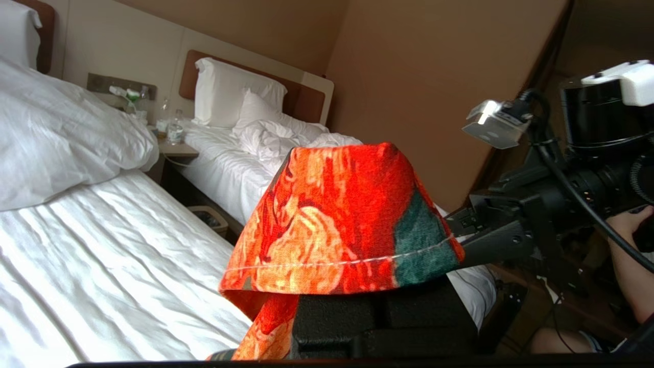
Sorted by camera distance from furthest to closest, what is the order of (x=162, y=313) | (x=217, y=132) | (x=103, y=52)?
(x=217, y=132)
(x=103, y=52)
(x=162, y=313)

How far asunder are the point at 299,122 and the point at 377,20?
3.885ft

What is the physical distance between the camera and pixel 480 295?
3.896 feet

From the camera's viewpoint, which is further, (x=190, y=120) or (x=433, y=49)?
(x=433, y=49)

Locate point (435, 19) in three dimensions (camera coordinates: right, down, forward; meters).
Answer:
(0.845, -1.291, 2.515)

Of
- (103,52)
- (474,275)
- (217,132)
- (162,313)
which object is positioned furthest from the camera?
(217,132)

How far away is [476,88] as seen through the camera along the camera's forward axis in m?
2.420

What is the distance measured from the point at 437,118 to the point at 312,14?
4.225ft

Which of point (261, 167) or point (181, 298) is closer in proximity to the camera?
point (181, 298)

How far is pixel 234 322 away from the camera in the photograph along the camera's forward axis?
26.23 inches

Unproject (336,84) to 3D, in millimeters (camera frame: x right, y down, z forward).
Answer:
(102, -964, 3076)

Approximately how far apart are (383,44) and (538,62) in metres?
1.161

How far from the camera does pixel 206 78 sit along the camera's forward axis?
1988mm

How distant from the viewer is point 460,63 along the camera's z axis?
2.457 metres

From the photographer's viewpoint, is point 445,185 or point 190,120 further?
point 445,185

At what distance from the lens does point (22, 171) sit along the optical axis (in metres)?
0.767

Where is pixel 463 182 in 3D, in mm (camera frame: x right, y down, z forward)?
(1071, -42, 2552)

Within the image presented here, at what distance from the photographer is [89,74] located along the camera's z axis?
5.278ft

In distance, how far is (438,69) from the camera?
8.365 ft

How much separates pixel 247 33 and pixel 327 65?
99.6 cm

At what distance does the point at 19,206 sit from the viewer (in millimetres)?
781

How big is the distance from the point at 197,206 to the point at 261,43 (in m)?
1.332

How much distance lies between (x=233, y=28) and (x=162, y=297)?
76.72 inches
